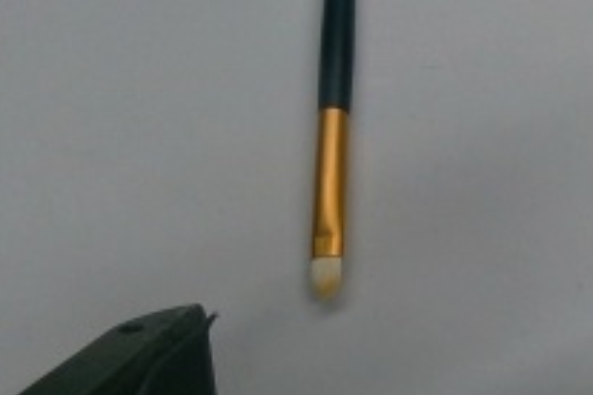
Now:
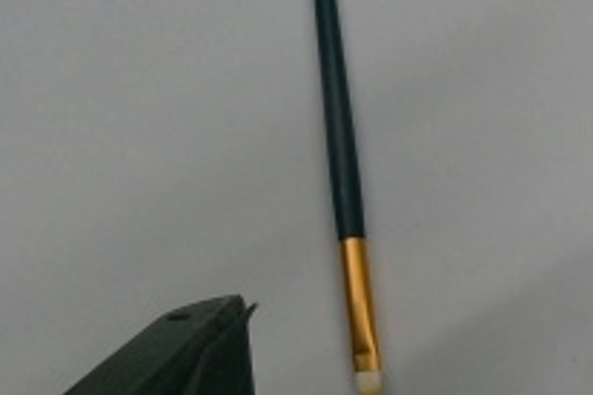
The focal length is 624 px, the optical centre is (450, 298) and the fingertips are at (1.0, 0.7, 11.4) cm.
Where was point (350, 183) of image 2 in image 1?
[343, 53]
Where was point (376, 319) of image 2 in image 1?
[348, 207]
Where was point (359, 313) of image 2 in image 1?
[327, 191]
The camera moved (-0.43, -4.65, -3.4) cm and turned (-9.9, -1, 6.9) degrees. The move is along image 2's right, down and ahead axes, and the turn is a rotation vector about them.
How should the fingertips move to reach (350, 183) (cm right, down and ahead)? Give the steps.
In image 1: (343, 53)
Lens distortion: small
With the camera's turn undone = (343, 53) rotated by (9.9, 1, -6.9) degrees = (307, -65)
Disparity in y = -65 − 183 = -248 px
Pixels from centre = -65 − 298 = -363 px
Depth = (focal length × move down − pixels from centre × move ahead) / disparity = (624 × (-4.65) − (-363) × (-3.4)) / (-248) = (-2901.6 − 1234.2) / (-248) = -4135.8 / (-248) = 16.7 cm
Right of the camera = (x − centre x) × depth / focal length = (350 − 450) × 16.7 / 624 = -2.7 cm
Down from the camera = (y − centre y) × depth / focal length = (183 − 298) × 16.7 / 624 = -3.1 cm
Offset = (right, down, depth) − fingertips = (-2.7, -3.1, 16.7) − (1.0, 0.7, 11.4) = (-3.7, -3.8, 5.3) cm
If I closed now, would that point be between the fingertips? no
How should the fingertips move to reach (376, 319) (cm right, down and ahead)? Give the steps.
In image 1: (348, 207)
Lens distortion: small
With the camera's turn undone = (348, 207) rotated by (9.9, 1, -6.9) degrees = (338, 107)
Disparity in y = 107 − 319 = -212 px
Pixels from centre = 107 − 298 = -191 px
Depth = (focal length × move down − pixels from centre × move ahead) / disparity = (624 × (-4.65) − (-191) × (-3.4)) / (-212) = (-2901.6 − 649.4) / (-212) = -3551 / (-212) = 16.8 cm
Right of the camera = (x − centre x) × depth / focal length = (376 − 450) × 16.8 / 624 = -2.0 cm
Down from the camera = (y − centre y) × depth / focal length = (319 − 298) × 16.8 / 624 = 0.6 cm
Offset = (right, down, depth) − fingertips = (-2.0, 0.6, 16.8) − (1.0, 0.7, 11.4) = (-3.0, -0.1, 5.4) cm
If I closed now, would that point be between the fingertips? no
